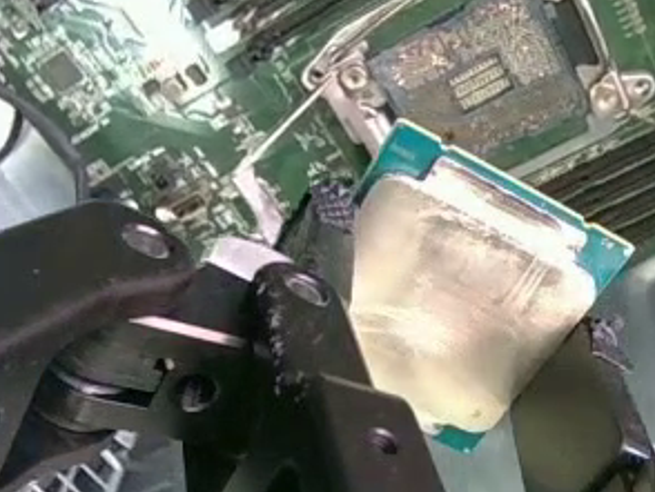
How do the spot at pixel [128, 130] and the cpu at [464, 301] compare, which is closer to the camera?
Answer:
the cpu at [464, 301]
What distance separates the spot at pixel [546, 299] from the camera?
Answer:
14.3 cm
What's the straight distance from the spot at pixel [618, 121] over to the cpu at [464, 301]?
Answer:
18.1 cm
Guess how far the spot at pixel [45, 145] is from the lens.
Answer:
34.3 cm
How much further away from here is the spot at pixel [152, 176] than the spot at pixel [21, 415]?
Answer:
23.7 cm
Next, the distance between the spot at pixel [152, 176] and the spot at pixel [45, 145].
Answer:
4.6 cm
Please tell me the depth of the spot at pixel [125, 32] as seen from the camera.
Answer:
30.5 cm
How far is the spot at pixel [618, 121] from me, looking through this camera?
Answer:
30.0 cm
